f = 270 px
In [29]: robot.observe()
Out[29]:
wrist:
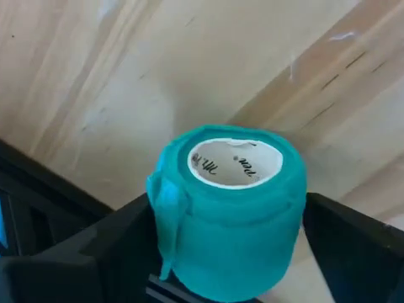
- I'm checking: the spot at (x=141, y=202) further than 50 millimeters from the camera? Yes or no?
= yes
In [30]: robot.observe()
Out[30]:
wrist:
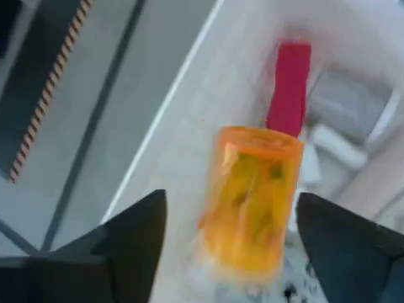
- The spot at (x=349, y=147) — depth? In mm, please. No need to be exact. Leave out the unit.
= 351
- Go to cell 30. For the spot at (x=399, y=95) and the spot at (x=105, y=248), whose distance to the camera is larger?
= spot at (x=399, y=95)
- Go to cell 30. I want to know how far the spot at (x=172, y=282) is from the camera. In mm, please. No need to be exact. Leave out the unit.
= 268
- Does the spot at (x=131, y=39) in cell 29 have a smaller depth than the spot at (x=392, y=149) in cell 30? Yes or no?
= yes
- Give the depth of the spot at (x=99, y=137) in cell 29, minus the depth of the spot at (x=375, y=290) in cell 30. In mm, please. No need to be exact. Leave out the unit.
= 57
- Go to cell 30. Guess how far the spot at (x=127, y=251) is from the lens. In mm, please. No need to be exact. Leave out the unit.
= 67
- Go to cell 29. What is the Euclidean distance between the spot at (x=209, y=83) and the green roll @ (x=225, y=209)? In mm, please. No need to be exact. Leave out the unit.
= 48
